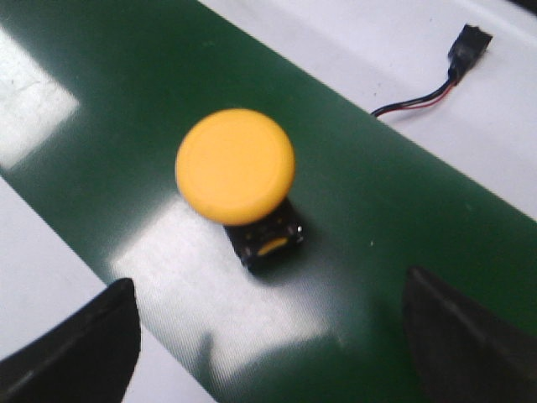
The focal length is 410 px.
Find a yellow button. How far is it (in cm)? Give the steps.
Pixel: (236, 157)
Endpoints: (193, 208), (277, 124)
Size in pixels = √((277 - 193)² + (208 - 124)²) = 119 px
Actual size ≈ 2.8 cm
Distance = focal length × actual size / size in pixels = 410 × 2.8 / 119 = 9.6 cm
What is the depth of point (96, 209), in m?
0.207
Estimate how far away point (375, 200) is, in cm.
19.5
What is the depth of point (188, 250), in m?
0.195
